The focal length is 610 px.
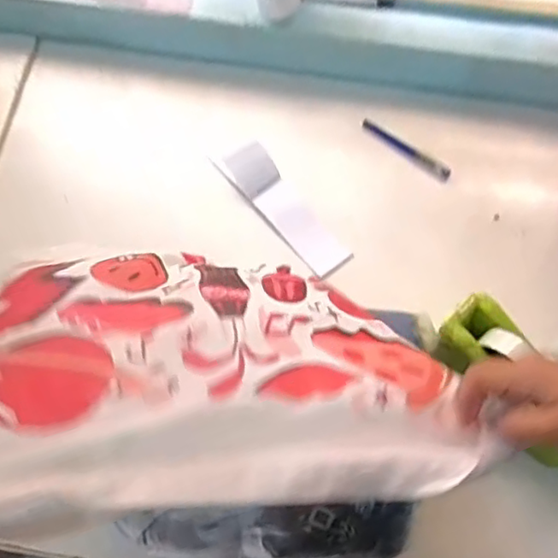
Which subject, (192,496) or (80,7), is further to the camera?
(80,7)

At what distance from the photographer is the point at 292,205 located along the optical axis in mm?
832

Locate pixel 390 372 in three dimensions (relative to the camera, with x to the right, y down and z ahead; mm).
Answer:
(90, 77, 481)

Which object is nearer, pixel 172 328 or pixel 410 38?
pixel 172 328

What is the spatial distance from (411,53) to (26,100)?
52.3cm

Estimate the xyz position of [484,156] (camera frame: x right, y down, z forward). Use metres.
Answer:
(0.272, -0.149, 0.835)

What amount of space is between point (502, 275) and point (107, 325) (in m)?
0.508

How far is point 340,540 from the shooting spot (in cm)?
51.1

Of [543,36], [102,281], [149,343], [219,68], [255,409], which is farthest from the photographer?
[219,68]

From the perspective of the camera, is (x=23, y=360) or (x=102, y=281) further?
(x=102, y=281)

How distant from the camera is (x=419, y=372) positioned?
0.488 meters

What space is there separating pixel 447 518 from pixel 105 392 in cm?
42.0

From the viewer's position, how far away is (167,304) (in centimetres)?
51.7

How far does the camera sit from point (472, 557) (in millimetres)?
615

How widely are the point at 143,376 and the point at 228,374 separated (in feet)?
0.199

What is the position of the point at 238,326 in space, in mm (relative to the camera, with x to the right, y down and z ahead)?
(-31, 43, 498)

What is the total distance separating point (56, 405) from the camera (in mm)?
433

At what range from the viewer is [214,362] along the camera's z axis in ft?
1.533

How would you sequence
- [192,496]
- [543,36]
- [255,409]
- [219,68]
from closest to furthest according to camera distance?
[192,496], [255,409], [543,36], [219,68]

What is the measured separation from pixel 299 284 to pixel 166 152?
40.8 centimetres

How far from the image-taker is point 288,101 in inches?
35.10

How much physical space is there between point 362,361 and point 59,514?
24.9 cm

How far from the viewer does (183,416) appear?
1.382 ft
